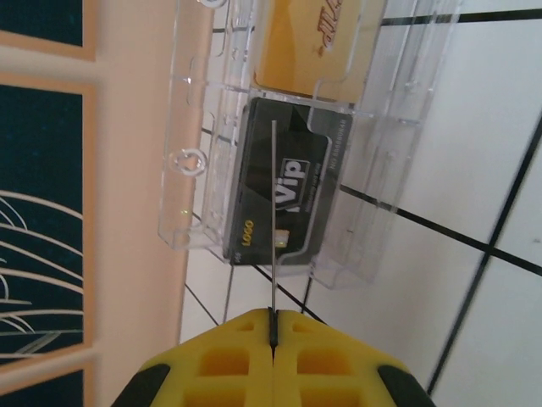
[INFO] distance camera to the black credit card at column 284, row 191: 18 centimeters
[INFO] pixel column 457, row 214 vs pixel column 63, row 86 nearer: Pixel column 457, row 214
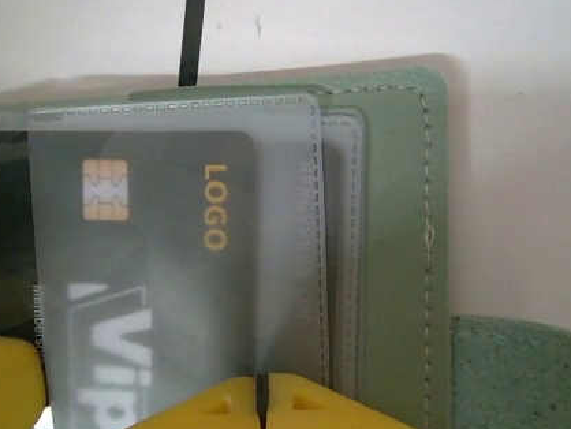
[INFO] distance camera to the card holder at column 387, row 231: 9 centimeters
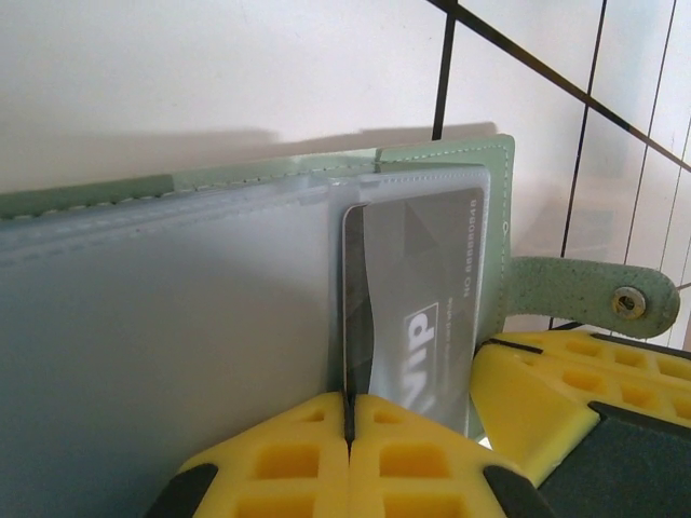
[INFO] distance camera to pixel column 103, row 287: 6 centimeters
